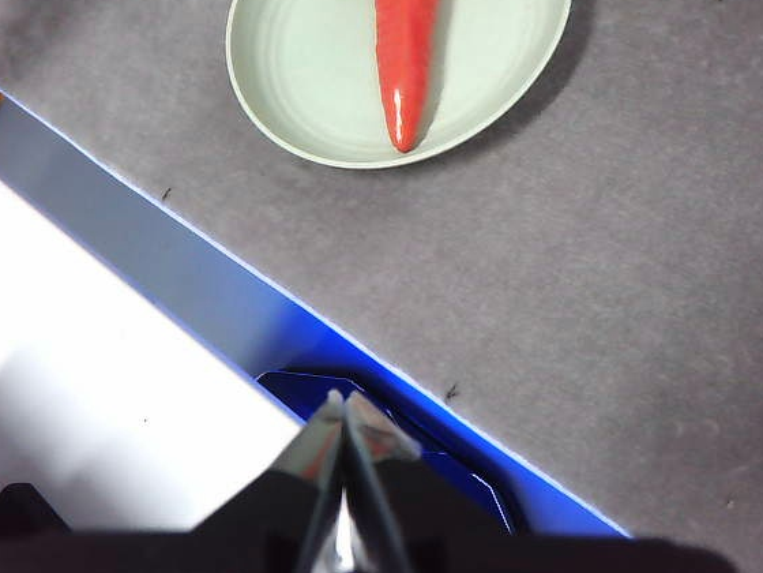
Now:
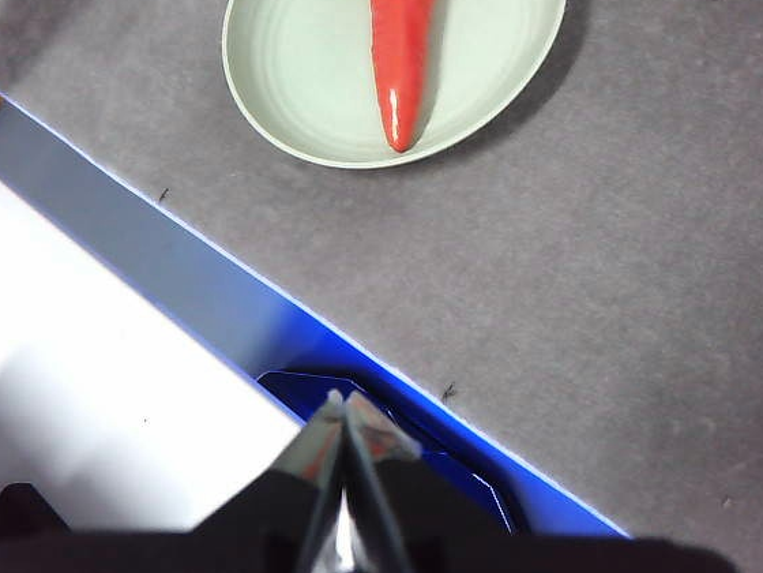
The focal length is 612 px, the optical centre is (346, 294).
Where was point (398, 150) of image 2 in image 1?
[402, 151]
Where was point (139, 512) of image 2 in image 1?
[139, 512]
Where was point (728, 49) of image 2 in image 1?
[732, 51]
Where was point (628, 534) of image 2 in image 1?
[629, 534]
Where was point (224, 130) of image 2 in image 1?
[227, 129]
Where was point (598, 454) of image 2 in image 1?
[602, 456]
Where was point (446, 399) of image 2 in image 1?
[449, 399]
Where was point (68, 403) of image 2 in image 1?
[70, 402]
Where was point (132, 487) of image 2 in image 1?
[134, 487]
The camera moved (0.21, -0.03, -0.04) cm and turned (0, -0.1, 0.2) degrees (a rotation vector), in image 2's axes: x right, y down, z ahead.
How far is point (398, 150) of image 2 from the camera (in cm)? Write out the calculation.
In image 1: (402, 151)
Lens distortion: small
Without the rotation = (402, 151) rotated by (0, 0.1, -0.2) degrees = (403, 151)
Shift in x = 403 − 398 = 5 px, too small to triangulate
Depth ≈ 33.7 cm
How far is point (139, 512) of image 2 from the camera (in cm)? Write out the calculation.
In image 1: (139, 512)
Lens distortion: small
Without the rotation = (139, 512) rotated by (0, 0.1, -0.2) degrees = (141, 513)
Shift in x = 141 − 139 = 2 px, too small to triangulate
Depth ≈ 35.5 cm
